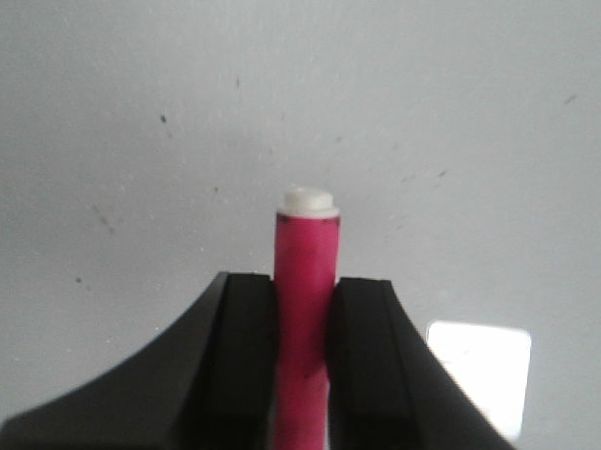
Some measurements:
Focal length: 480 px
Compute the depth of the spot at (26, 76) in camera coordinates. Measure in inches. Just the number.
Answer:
6.4
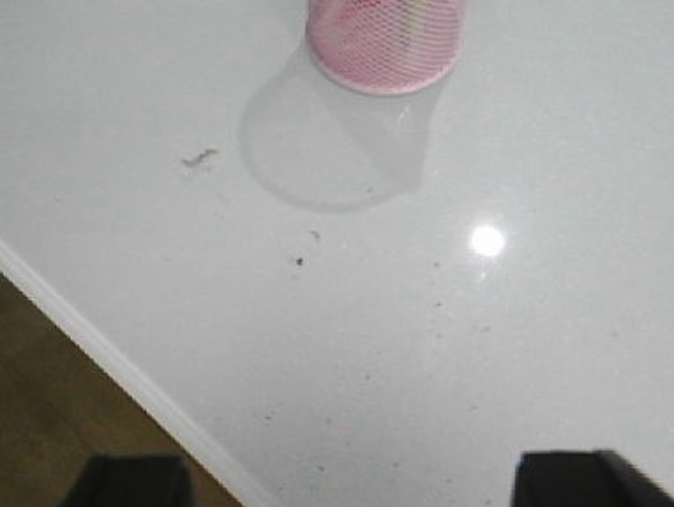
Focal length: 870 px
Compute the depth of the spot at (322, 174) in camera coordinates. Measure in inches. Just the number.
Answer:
16.3
